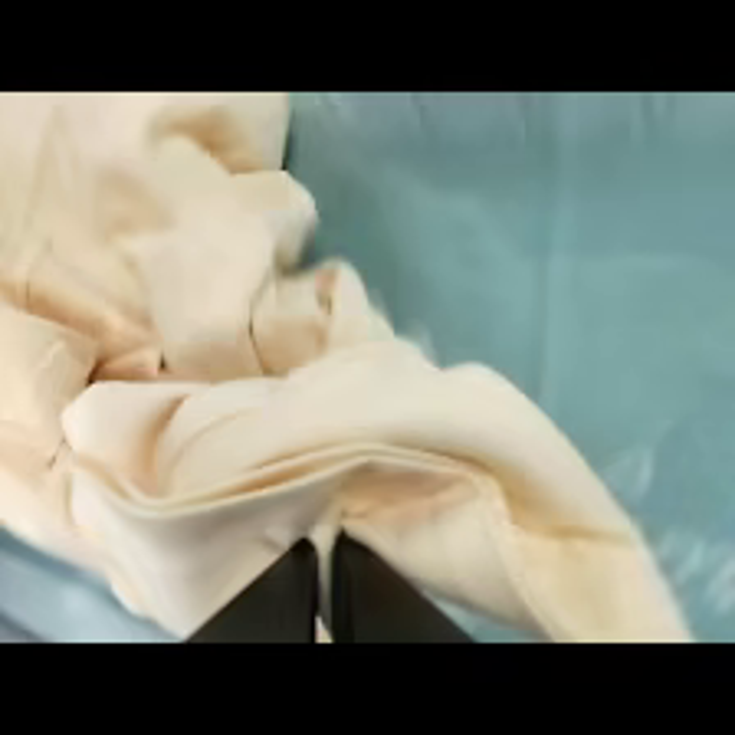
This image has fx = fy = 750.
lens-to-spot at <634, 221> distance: 24 centimeters
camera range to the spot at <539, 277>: 26 centimeters
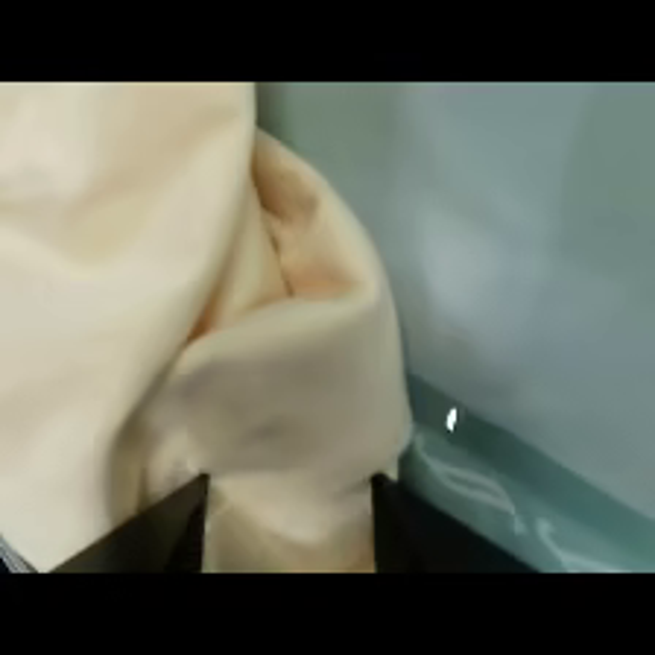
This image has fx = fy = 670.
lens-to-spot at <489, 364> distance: 15 centimeters
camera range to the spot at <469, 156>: 14 centimeters
